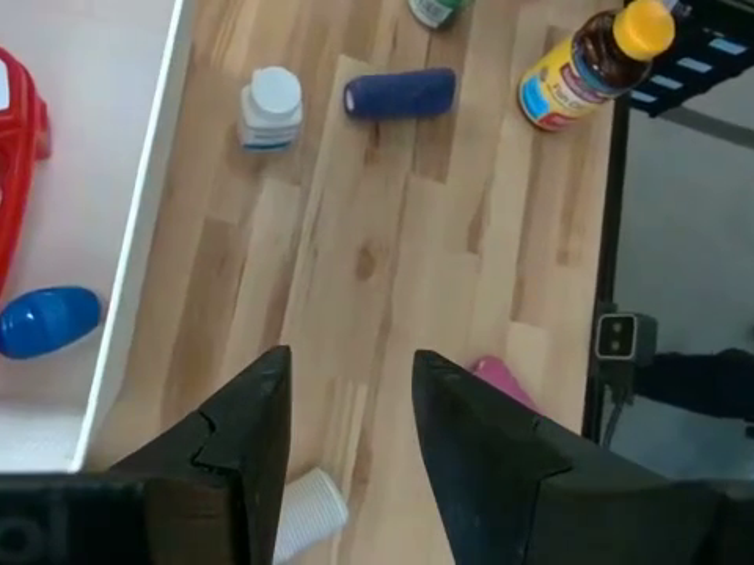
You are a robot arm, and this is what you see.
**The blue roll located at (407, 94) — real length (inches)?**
Around 4.3 inches

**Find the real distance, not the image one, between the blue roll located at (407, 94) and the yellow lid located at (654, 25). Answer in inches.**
Around 8.1 inches

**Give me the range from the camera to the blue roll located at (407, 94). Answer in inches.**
Around 18.6 inches

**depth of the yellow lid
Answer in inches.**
Around 16.3 inches

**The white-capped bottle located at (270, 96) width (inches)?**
Around 1.9 inches

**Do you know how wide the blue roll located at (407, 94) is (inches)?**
Around 1.6 inches

